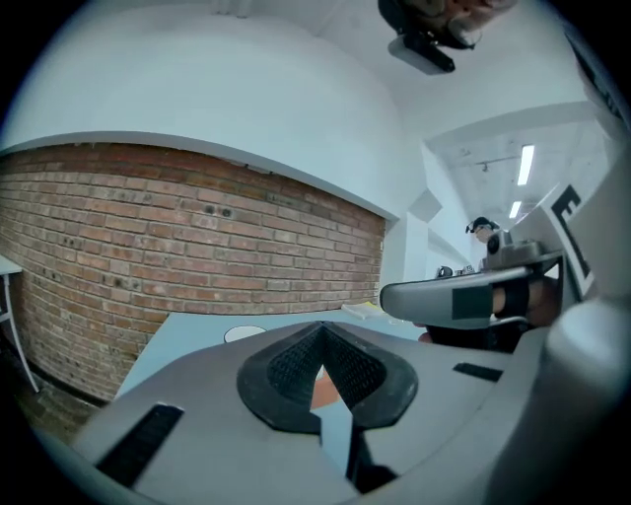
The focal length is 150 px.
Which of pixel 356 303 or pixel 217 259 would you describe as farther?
pixel 356 303

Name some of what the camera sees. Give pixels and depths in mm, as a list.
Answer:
- brick wall [178, 248]: 452 mm

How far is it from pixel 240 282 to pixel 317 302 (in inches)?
16.22

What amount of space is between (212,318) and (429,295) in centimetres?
68.8

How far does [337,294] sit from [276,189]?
0.655 m

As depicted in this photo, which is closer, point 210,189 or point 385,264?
point 210,189

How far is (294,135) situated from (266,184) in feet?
0.827

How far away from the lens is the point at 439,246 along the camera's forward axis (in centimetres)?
174.8

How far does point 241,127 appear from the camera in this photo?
43.4 cm

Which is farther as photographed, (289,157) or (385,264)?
(385,264)

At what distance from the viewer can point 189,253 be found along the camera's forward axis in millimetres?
475

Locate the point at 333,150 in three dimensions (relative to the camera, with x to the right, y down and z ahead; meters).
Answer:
(0.077, -0.501, 0.656)

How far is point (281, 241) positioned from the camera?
675mm

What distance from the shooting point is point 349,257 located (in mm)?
894

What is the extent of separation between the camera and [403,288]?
0.297 ft

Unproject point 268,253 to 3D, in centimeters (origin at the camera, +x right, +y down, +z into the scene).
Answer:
(-22.1, 1.3, 64.5)

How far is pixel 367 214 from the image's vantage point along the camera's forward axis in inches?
38.41

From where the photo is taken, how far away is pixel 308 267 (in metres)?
0.749
